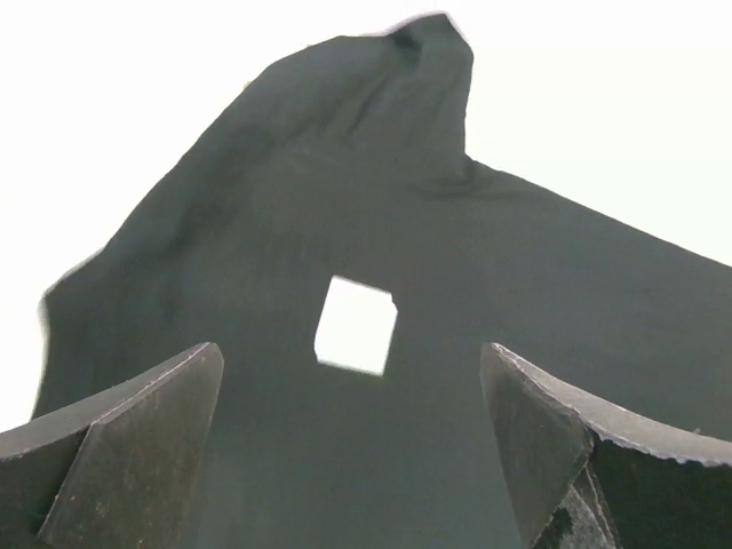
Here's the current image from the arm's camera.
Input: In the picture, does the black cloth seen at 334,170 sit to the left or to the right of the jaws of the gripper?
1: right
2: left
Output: 2
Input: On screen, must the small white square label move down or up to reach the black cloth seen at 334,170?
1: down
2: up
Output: 2
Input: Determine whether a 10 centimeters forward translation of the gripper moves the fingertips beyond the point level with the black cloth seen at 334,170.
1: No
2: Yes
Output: 1
